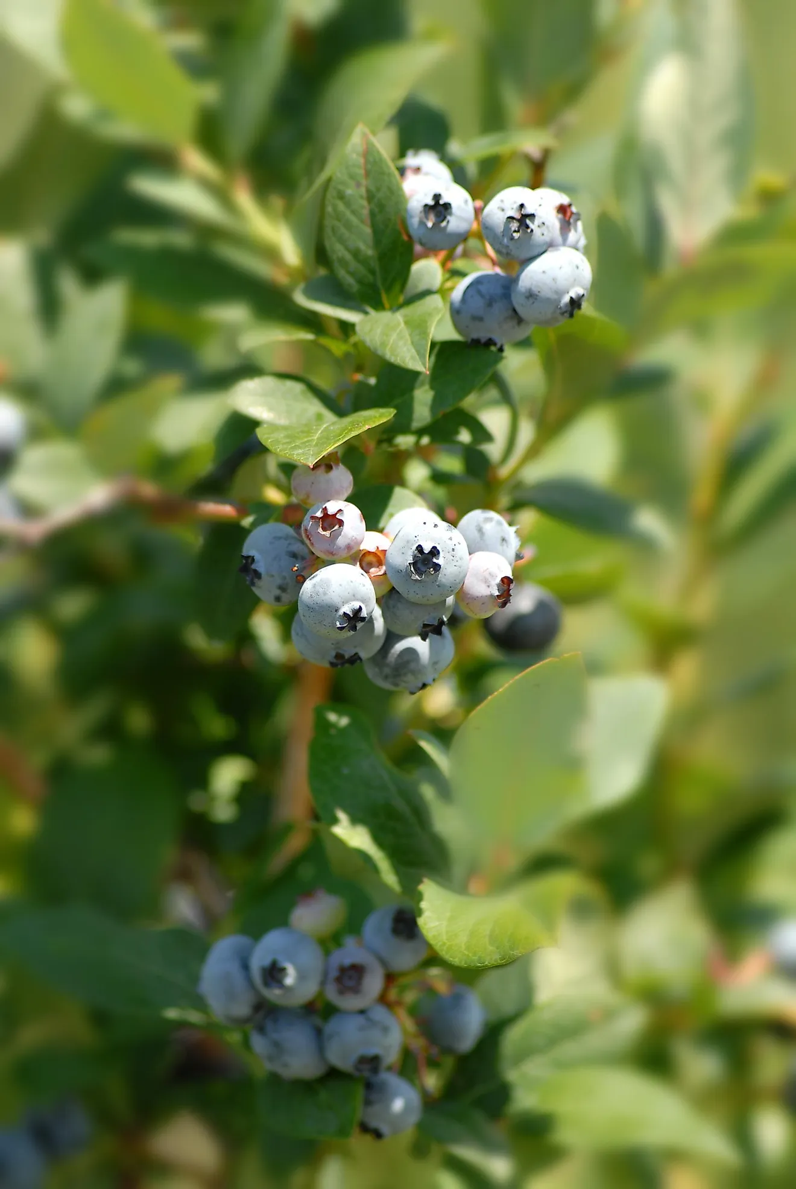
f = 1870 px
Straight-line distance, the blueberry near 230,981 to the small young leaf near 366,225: 13cm.
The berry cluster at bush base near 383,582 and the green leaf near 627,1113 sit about 13cm from each other.
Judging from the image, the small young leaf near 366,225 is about 3cm long.
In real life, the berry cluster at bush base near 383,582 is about 5cm long.
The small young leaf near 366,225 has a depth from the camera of 30cm.
